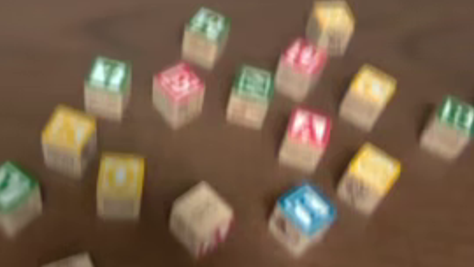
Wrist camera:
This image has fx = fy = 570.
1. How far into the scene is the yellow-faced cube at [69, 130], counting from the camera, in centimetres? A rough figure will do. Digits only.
40
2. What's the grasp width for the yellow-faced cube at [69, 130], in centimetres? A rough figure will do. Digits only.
4
